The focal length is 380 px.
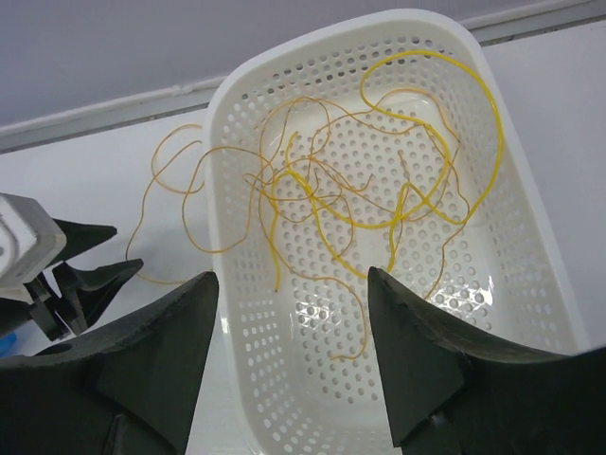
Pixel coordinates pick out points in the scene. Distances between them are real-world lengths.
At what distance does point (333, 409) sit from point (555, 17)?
43.6 centimetres

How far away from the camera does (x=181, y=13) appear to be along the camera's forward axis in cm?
36.2

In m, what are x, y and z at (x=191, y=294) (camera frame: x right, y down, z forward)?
(-0.035, 0.020, 0.116)

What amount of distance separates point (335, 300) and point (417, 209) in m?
0.114

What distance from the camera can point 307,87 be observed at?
1.205 ft

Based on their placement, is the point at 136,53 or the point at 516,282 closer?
the point at 516,282

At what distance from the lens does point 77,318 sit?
297 mm

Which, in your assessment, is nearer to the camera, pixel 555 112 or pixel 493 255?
pixel 493 255

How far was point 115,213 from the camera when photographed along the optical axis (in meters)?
0.447

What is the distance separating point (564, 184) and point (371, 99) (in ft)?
0.636

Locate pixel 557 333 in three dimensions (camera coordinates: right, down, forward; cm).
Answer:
(16.6, 6.8, 24.4)

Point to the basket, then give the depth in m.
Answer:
[418, 17], 0.300 m

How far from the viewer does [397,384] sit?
10.3 centimetres

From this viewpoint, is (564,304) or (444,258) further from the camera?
(444,258)

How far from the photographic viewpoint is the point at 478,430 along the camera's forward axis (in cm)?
6.0

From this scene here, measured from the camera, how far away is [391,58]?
0.344m

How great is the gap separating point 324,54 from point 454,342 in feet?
1.037

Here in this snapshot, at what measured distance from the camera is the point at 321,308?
0.352 m
